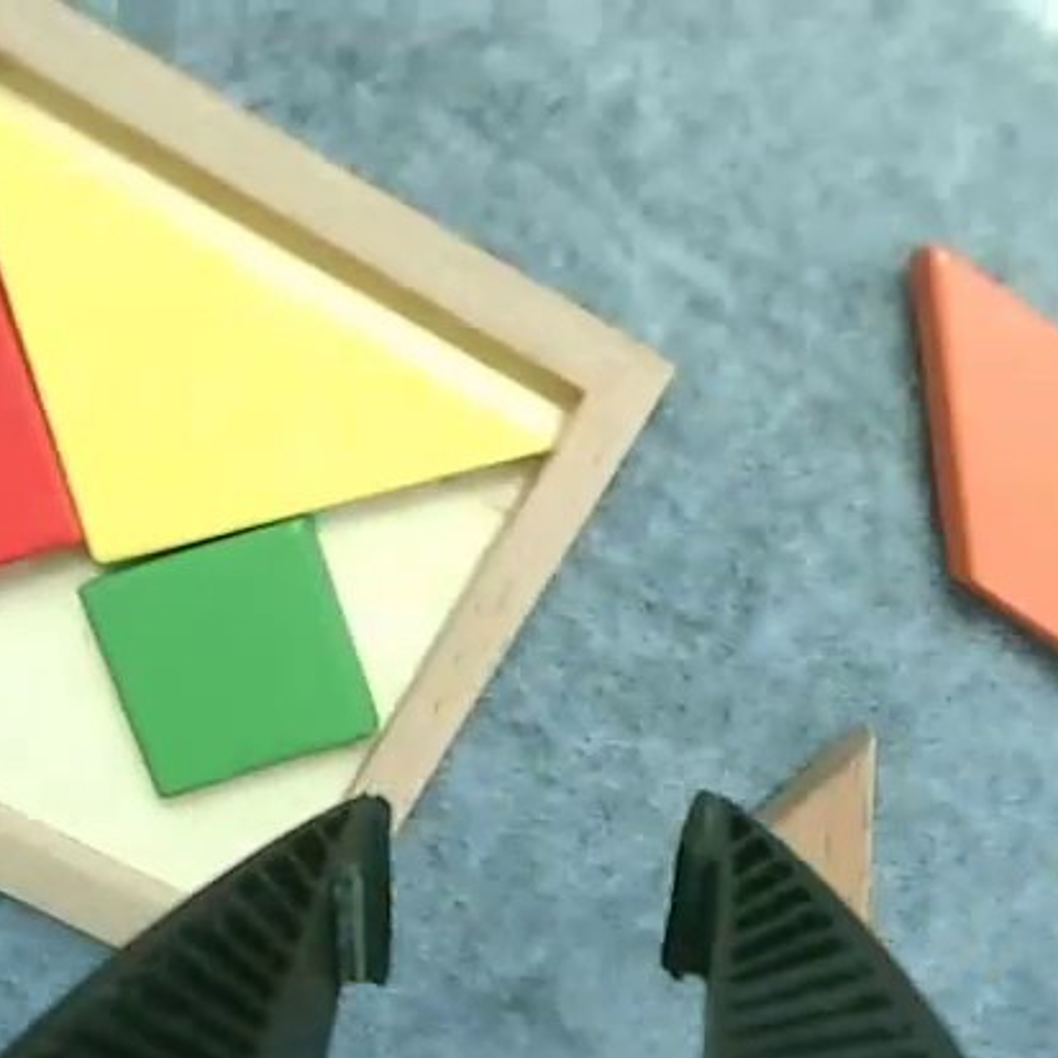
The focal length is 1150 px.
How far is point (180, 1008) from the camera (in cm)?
9.3
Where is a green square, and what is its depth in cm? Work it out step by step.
Location: (224, 639)
Endpoints: (119, 694), (345, 619)
Size in pixels = √((345 − 119)² + (694 − 619)²) = 238 px
Real size ≈ 3.6 cm
Depth = focal length × real size / size in pixels = 1150 × 3.6 / 238 = 17.4 cm
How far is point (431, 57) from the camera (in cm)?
16.2
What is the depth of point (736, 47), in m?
0.16
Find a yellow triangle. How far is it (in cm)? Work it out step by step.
Location: (229, 390)
Endpoints: (87, 532), (261, 233)
Size in pixels = √((261 − 87)² + (532 − 233)²) = 346 px
Real size ≈ 4.9 cm
Depth = focal length × real size / size in pixels = 1150 × 4.9 / 346 = 16.3 cm
